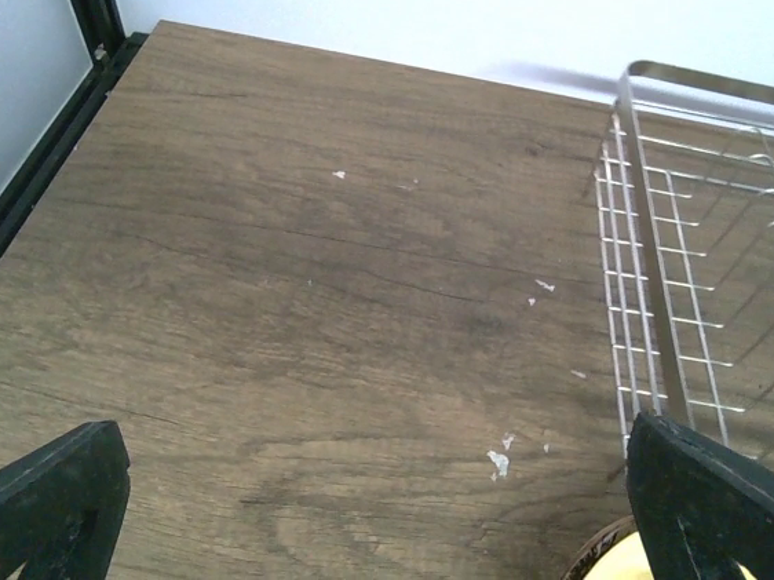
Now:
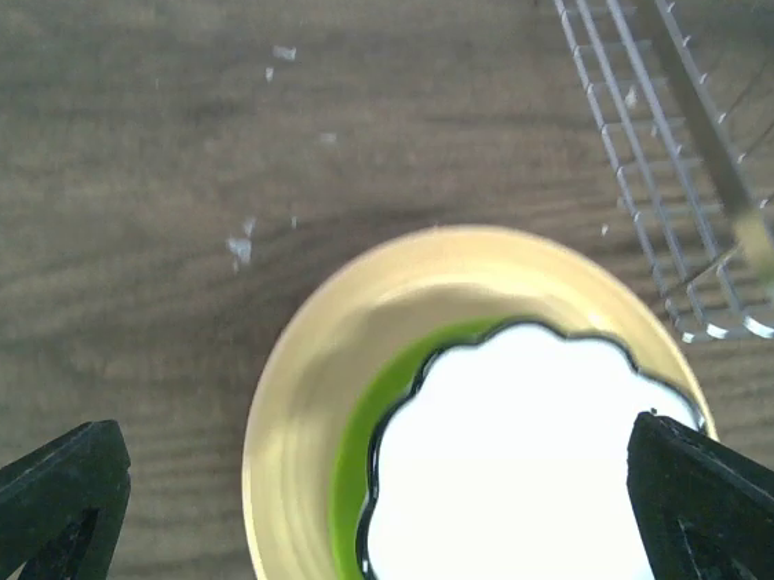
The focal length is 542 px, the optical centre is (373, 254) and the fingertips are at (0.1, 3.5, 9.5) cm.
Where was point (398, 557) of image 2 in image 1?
out of view
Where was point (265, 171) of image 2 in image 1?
[523, 392]
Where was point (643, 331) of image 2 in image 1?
out of view
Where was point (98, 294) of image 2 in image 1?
[378, 472]
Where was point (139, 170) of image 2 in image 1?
[421, 363]
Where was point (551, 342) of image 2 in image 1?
out of view
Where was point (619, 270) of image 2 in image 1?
out of view
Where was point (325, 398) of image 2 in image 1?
out of view
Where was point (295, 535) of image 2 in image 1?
out of view
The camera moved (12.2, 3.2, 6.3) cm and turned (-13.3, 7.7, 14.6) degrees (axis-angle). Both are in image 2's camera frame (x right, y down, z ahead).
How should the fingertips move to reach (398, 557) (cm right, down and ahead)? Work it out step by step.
Same point in image 1: out of view, so can't triangulate
Estimated depth: about 17.7 cm
Right of the camera = (x - centre x) * depth / focal length = (398 - 373) * 17.7 / 542 = 0.8 cm
Down from the camera = (y - centre y) * depth / focal length = (557 - 254) * 17.7 / 542 = 9.9 cm
Offset = (right, down, depth) - fingertips = (0.8, 9.9, 17.7) - (0.1, 3.5, 9.5) = (0.7, 6.4, 8.2) cm
Would closing now pinch that exact spot? no
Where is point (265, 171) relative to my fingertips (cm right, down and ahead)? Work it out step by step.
Same point in image 1: (523, 392)
Lens distortion: small
With the camera's turn undone = (523, 392) rotated by (13.3, -7.7, -14.6) degrees = (457, 232)
Parallax in x = 457 - 265 = 192 px
Pixels from centre = 457 - 373 = 84 px
Depth = (focal length * move right - pixels from centre * move ahead) / parallax = (542 * 12.2 - 84 * 6.3) / 192 = (6612.4 - 529.2) / 192 = 6083.2 / 192 = 31.7 cm
Right of the camera = (x - centre x) * depth / focal length = (265 - 373) * 31.7 / 542 = -6.3 cm
Down from the camera = (y - centre y) * depth / focal length = (171 - 254) * 31.7 / 542 = -4.9 cm
Offset = (right, down, depth) - fingertips = (-6.3, -4.9, 31.7) - (0.1, 3.5, 9.5) = (-6.4, -8.4, 22.2) cm
Would closing now pinch that exact spot? no
